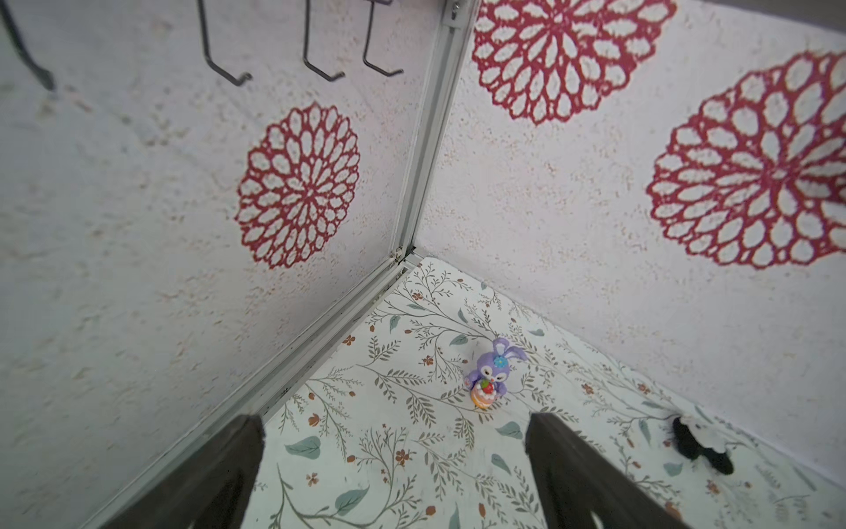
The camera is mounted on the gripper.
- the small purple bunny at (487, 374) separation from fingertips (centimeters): 25.9
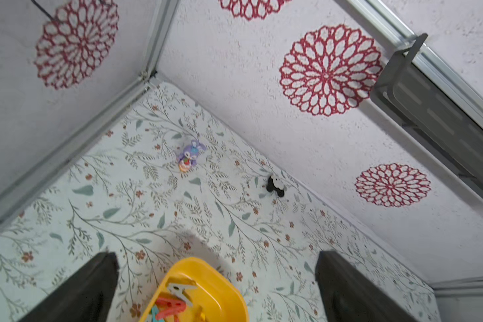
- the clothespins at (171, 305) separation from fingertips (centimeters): 35.9
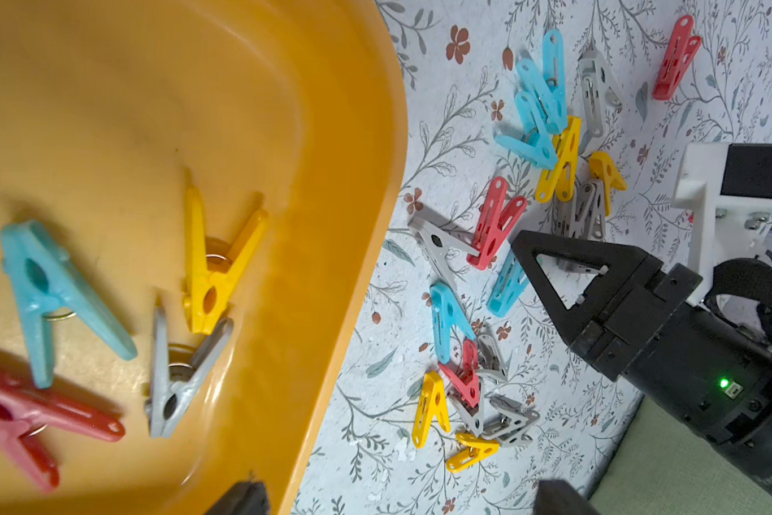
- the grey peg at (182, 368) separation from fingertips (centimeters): 12.2
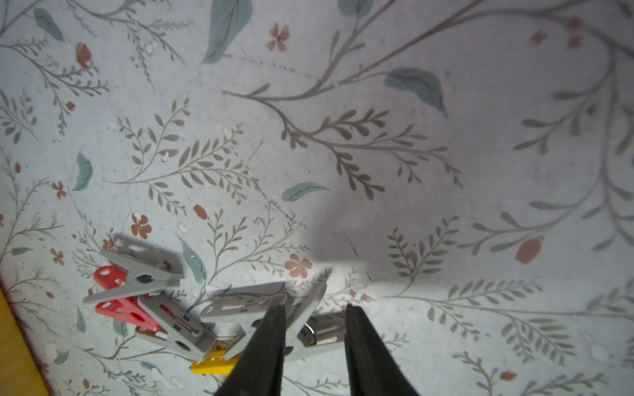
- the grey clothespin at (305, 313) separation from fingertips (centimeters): 2.0
